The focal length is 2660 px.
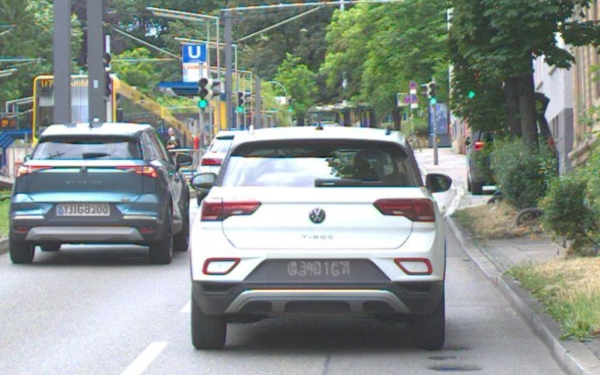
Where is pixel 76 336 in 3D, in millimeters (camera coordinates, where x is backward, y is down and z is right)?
(-20864, 1157, -1752)

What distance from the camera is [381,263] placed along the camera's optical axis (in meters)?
17.4

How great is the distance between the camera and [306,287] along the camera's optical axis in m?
17.4

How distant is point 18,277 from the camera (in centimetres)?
2922

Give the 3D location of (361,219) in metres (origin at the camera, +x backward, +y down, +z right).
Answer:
(-17.39, 0.21, 0.41)

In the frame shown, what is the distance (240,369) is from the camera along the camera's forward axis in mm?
17965

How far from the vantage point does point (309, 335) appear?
1757 centimetres

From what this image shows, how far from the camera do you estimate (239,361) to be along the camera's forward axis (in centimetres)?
1798

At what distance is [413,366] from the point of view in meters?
18.1

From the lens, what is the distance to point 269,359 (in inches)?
742

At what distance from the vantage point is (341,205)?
17468mm

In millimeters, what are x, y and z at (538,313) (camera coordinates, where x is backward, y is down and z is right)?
(-22125, 1044, 1989)
